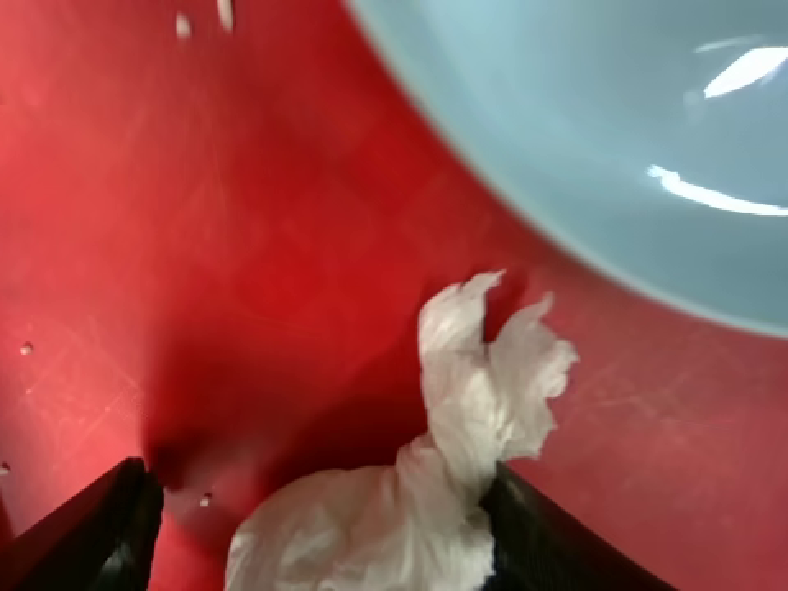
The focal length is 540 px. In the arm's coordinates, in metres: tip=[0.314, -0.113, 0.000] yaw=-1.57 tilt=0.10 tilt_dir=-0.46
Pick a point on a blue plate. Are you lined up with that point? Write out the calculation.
Blue plate: at (637, 114)
Where the gripper would land: (311, 484)
Gap right in the picture ≈ 0.048 m
Gap up in the picture ≈ 0.063 m
Picture right, in the arm's axes = (cos(yaw), sin(yaw)) = (cos(-1.57), sin(-1.57)) = (0.001, -1.000)
Picture up, in the arm's axes = (-sin(yaw), cos(yaw)) = (1.000, 0.001)
Move = gap right * picture right + gap up * picture up = 0.048 * (0.001, -1.000) + 0.063 * (1.000, 0.001) = (0.063, -0.048) m
New position = tip + move = (0.314, -0.113) + (0.063, -0.048) = (0.377, -0.161) m
Length of the move = sqrt(0.063^2 + (-0.048)^2) = 0.079 m
Lined up (within 0.02 m)? 0.079 >= 0.02, so no
